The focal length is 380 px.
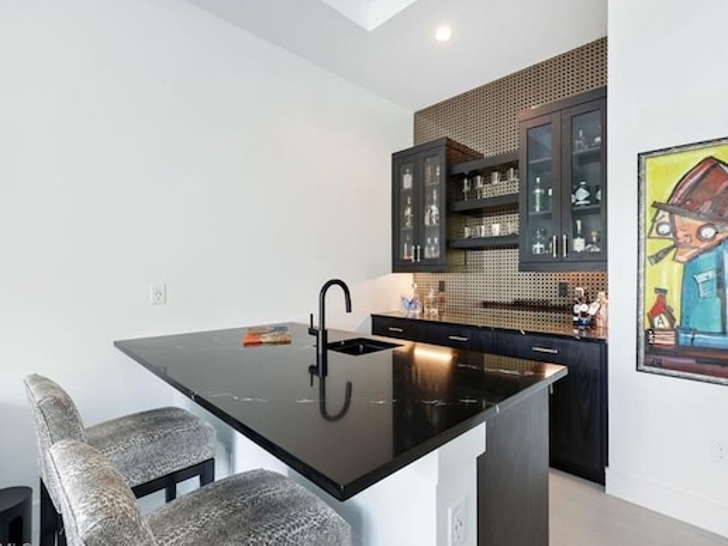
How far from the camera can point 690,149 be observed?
1.83 m

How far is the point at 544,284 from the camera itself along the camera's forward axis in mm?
3007

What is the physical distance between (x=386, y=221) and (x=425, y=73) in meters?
1.38

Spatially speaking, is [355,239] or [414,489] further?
[355,239]

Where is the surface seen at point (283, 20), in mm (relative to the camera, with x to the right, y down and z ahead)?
(-545, -1742, 2633)

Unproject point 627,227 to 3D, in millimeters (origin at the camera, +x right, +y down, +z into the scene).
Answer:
(1494, -259, 2065)

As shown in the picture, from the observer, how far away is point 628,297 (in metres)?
2.06

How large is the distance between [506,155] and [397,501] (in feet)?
8.95

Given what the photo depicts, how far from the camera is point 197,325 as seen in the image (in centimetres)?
254

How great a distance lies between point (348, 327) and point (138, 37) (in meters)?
2.57

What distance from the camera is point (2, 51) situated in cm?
195

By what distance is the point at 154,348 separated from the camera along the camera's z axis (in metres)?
1.84

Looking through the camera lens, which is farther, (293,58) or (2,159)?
(293,58)

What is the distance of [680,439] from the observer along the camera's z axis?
6.23ft

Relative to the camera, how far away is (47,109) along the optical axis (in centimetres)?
205

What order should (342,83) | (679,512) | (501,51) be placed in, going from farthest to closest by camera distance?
(342,83) > (501,51) > (679,512)

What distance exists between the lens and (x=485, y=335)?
2721 mm

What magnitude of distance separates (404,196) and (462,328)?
1.55 m

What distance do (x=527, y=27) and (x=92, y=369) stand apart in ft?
11.4

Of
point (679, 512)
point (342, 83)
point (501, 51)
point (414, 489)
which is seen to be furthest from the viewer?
point (342, 83)

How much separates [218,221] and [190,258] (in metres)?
0.31

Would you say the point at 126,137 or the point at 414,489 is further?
the point at 126,137

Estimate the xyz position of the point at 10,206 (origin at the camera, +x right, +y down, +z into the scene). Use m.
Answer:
(-1.72, -0.33, 1.97)
